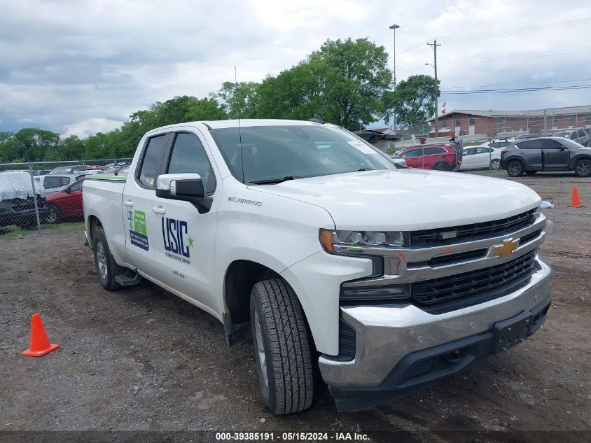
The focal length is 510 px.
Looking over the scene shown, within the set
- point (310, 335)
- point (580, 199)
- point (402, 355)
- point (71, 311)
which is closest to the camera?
point (402, 355)

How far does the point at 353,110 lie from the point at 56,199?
3387 cm

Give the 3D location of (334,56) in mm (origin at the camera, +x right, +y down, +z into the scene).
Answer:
(3675, -15631, 47903)

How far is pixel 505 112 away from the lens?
73.8 metres

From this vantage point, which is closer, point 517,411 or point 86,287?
point 517,411

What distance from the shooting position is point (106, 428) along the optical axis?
3.24 m

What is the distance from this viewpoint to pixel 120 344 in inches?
184

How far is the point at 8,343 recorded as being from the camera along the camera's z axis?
487 centimetres

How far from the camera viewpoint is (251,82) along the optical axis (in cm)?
5241

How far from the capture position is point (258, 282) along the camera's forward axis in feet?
10.9

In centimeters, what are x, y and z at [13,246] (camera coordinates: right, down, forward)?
(-606, 54, 1090)

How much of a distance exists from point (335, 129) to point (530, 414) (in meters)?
2.80

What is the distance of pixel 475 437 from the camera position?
9.57 feet

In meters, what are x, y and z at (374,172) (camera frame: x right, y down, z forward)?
(0.60, -0.37, 3.84)

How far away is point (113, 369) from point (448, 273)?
9.51 feet

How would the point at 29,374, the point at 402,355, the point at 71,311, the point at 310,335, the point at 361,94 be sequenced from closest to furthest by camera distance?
the point at 402,355 → the point at 310,335 → the point at 29,374 → the point at 71,311 → the point at 361,94

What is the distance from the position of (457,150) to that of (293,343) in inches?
816

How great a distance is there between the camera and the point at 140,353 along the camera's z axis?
14.5ft

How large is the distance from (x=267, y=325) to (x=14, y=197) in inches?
482

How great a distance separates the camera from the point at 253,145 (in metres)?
3.94

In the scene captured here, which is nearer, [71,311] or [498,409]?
[498,409]

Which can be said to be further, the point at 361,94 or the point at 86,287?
the point at 361,94

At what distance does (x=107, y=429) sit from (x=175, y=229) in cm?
157
